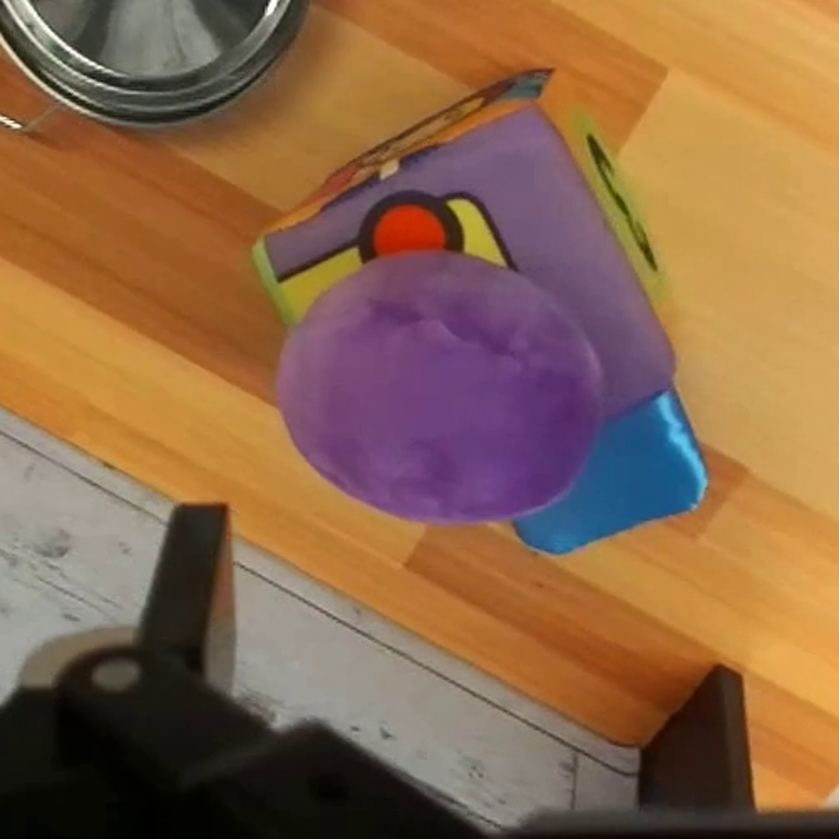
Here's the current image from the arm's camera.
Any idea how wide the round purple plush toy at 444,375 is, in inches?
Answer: Approximately 2.6 in
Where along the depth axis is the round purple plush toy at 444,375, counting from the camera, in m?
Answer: Approximately 0.240 m
